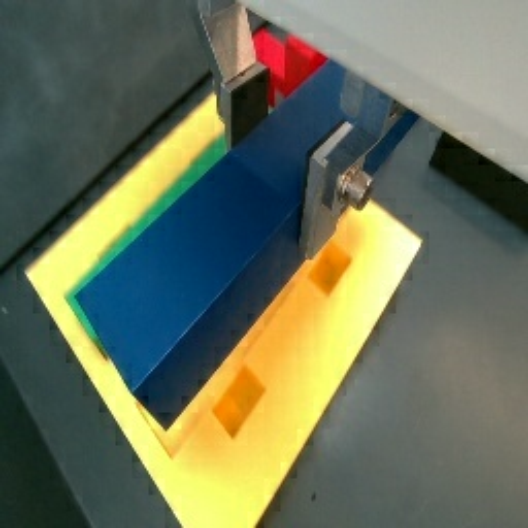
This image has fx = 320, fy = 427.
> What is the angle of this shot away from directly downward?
roughly 30 deg
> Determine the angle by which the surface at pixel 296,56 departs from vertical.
roughly 5 deg
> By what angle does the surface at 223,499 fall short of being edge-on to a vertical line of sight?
roughly 89 deg
